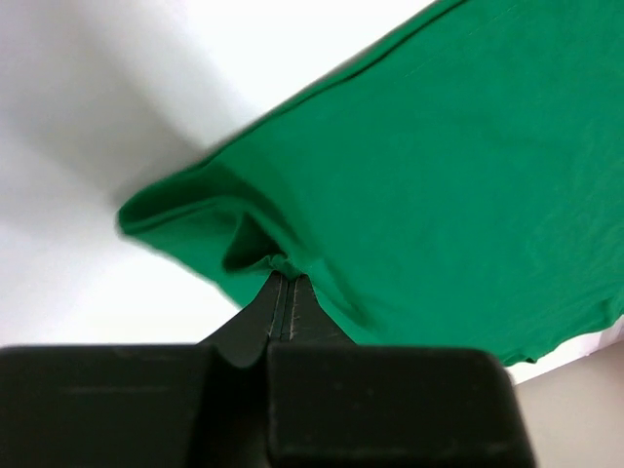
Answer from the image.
farther object (the point at (405, 337) | the point at (66, 389))	The point at (405, 337)
viewer distance to the point at (111, 221)	7.0 inches
distance between the point at (405, 337) and the point at (66, 389)	15.3 inches
